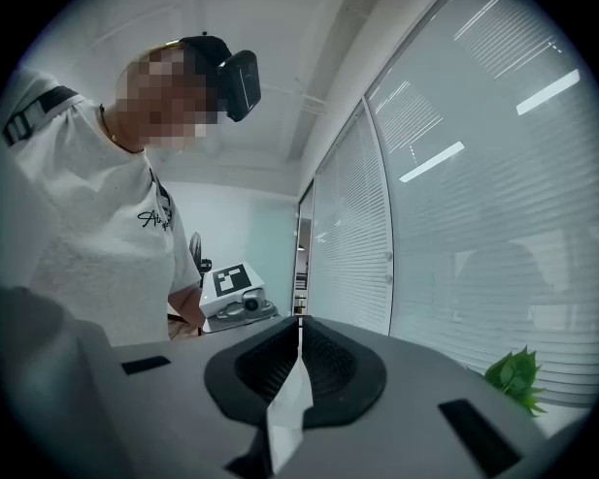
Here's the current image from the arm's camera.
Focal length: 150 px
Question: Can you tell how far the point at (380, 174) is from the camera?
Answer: Close to 66.1 centimetres.

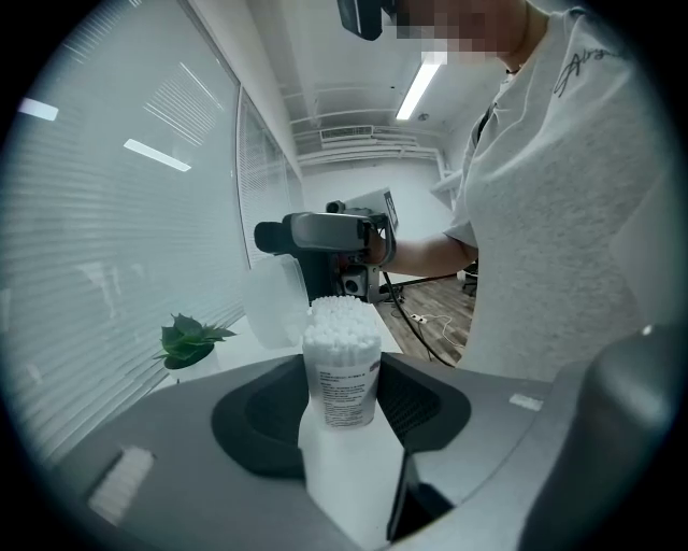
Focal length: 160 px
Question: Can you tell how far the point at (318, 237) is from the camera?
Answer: Close to 11.9 centimetres.

